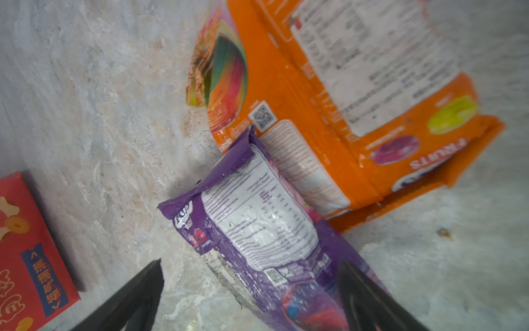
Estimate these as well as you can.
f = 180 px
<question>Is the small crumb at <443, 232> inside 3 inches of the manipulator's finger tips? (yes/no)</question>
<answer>No</answer>
